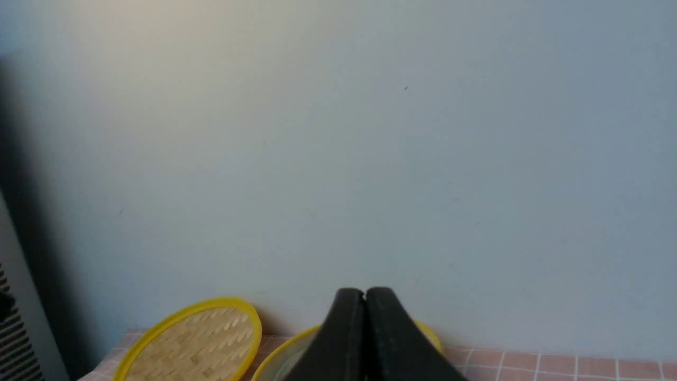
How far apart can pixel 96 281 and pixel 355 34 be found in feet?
2.762

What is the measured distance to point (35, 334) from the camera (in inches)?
43.02

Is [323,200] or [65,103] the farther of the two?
[65,103]

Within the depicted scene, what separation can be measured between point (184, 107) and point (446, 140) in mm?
447

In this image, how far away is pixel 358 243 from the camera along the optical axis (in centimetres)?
76.2

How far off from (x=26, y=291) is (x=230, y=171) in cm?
63.4

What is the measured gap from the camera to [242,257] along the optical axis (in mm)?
881

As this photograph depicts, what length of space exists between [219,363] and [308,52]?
0.534 meters

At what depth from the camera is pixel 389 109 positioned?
2.174 feet

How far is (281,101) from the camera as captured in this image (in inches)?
28.78

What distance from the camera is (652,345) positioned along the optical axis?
61.9 cm

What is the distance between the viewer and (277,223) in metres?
0.820

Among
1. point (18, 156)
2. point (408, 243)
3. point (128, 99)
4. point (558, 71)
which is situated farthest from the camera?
point (18, 156)

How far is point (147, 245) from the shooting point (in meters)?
0.979

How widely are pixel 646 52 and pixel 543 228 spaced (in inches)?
9.27

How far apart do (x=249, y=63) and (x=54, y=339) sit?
34.55 inches

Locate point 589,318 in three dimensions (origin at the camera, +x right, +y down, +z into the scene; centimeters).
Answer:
(32.1, 16.0, 64.3)

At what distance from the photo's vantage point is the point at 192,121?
816mm

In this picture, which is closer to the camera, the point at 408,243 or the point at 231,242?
the point at 408,243

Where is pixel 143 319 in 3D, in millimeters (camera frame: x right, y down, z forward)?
(-457, 267, 1071)

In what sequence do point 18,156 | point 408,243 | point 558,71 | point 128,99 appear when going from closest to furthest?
point 558,71, point 408,243, point 128,99, point 18,156

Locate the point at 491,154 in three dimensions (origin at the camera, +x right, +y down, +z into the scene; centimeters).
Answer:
(18.6, -5.8, 62.5)

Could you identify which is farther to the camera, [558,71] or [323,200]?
[323,200]
